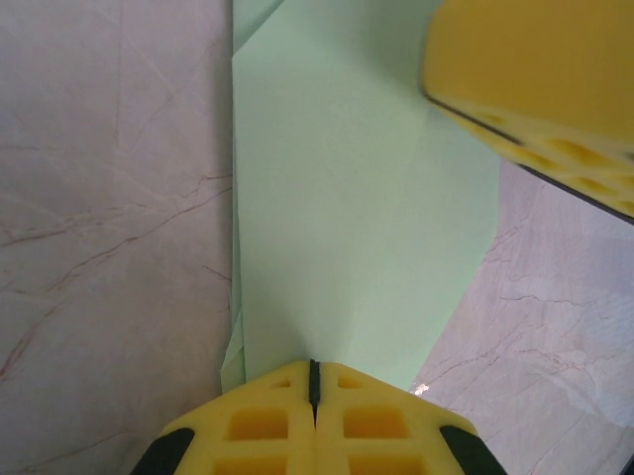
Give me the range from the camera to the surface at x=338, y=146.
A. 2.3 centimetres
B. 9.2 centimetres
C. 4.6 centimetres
B
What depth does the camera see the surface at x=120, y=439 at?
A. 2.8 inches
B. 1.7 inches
A
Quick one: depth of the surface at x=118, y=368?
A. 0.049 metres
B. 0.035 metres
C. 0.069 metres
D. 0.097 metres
C
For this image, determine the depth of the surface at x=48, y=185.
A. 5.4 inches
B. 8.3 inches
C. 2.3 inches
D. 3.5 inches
C
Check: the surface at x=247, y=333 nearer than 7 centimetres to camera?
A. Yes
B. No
B
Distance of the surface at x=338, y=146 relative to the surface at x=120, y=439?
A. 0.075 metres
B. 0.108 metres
A
